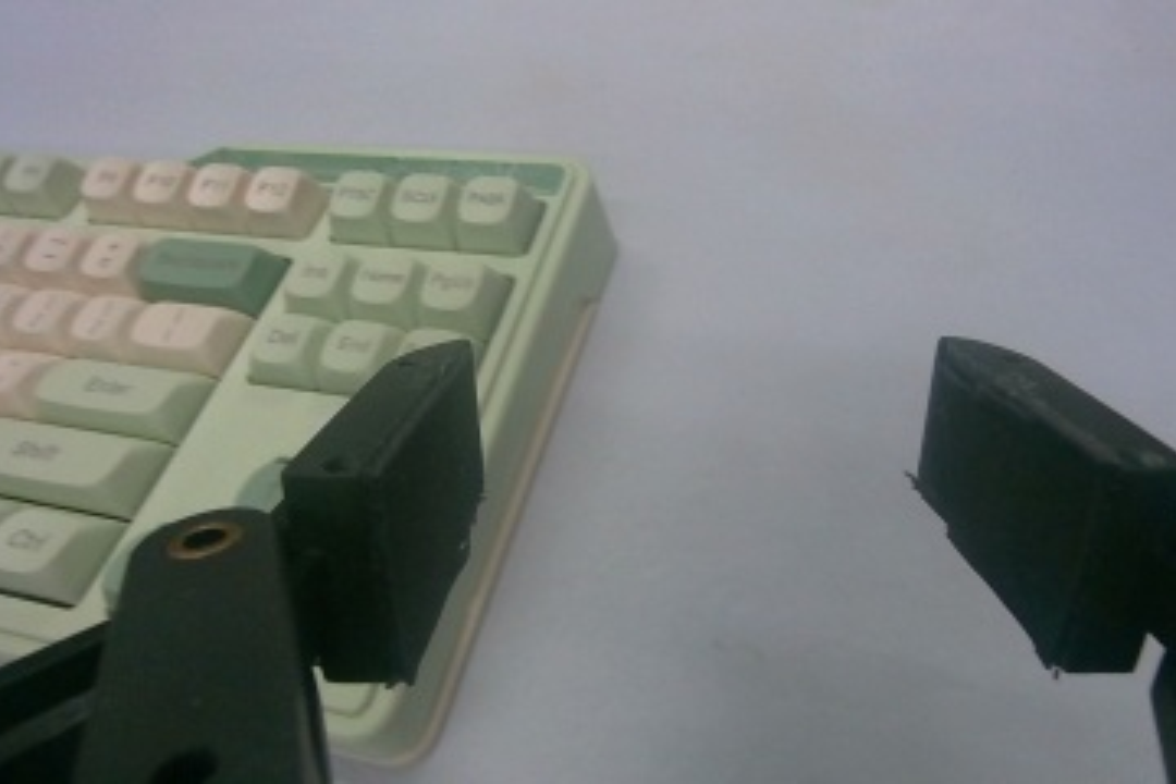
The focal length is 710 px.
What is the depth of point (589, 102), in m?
0.27
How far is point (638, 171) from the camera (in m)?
0.25
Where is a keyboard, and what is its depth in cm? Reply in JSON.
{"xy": [194, 292], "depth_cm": 18.0}
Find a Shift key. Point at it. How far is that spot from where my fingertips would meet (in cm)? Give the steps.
Where the fingertips would meet: pixel (708, 433), depth: about 11.2 cm
Shift key: pixel (44, 465), depth: about 15.5 cm
Forward = object depth - fingertip depth = 15.5 - 11.2 = 4.3 cm
Right of the fingertips: about -14.3 cm
Down from the fingertips: about 1.0 cm
Straight-line distance = sqrt(forward^2 + right^2 + down^2) = sqrt(4.3^2 + (-14.3)^2 + 1.0^2) = 15.0 cm
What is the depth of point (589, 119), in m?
0.27
